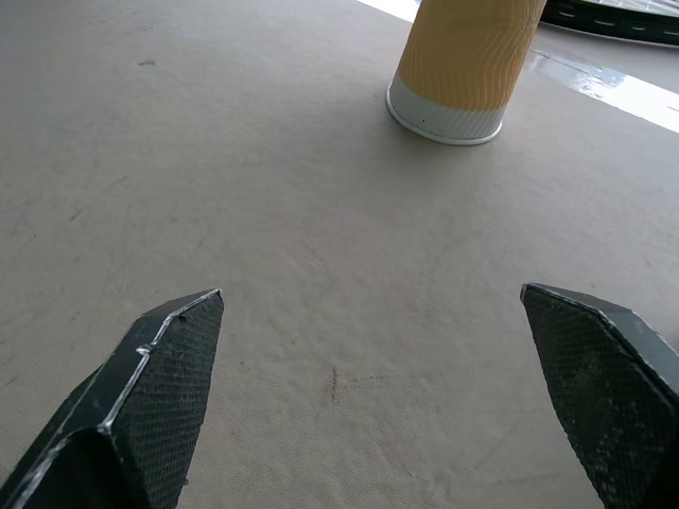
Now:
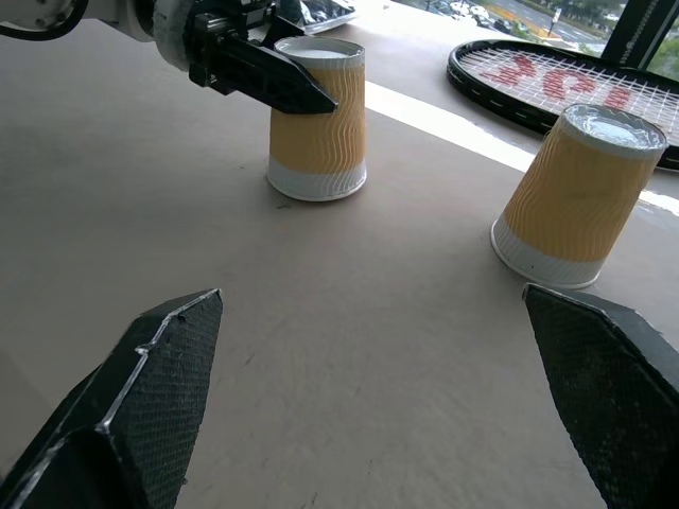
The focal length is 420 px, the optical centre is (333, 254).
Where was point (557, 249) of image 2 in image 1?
[448, 96]
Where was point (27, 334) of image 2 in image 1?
out of view
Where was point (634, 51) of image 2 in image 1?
out of view
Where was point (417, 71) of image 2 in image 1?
out of view
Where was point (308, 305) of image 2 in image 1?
[158, 162]
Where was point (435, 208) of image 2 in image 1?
[327, 64]
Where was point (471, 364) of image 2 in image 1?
[337, 214]
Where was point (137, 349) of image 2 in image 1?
on the gripper
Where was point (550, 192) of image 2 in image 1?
[437, 25]
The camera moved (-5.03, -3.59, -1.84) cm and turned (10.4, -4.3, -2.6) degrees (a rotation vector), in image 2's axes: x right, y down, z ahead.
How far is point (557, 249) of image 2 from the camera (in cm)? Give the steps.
In image 1: (448, 96)
Lens distortion: small
Without the rotation = (448, 96) rotated by (-10.4, 4.3, 2.6) degrees = (481, 182)
Parallax in x = 481 - 557 = -76 px
Pixels from centre = 481 - 333 = 148 px
Depth = (focal length * move right - pixels from centre * move ahead) / parallax = (420 * (-5.03) - 148 * (-1.84)) / (-76) = (-2112.6 - (-272.32)) / (-76) = -1840.28 / (-76) = 24.2 cm
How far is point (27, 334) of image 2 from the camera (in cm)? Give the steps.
In image 1: out of view, so can't triangulate
Estimated depth: about 18.6 cm
